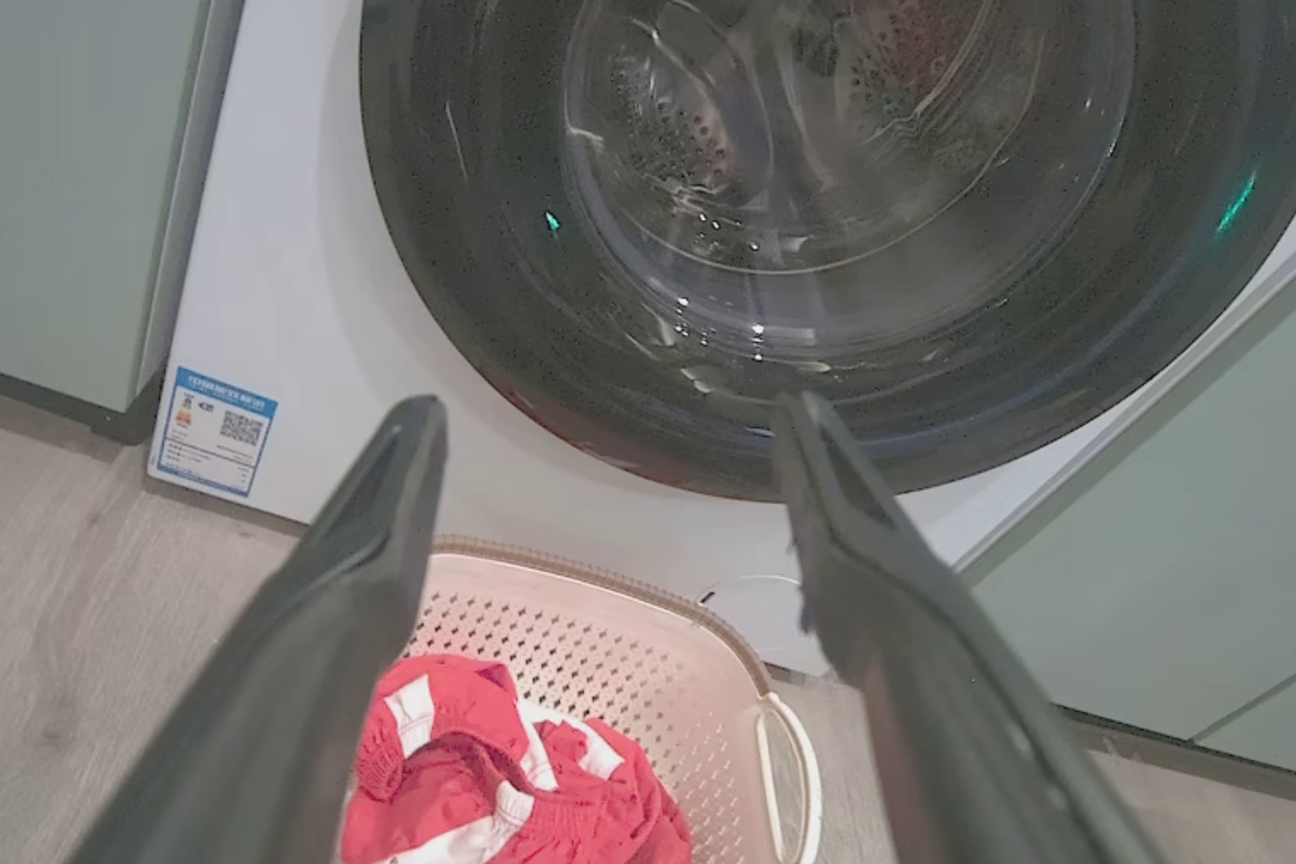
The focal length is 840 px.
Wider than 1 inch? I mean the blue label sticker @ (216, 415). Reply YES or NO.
YES
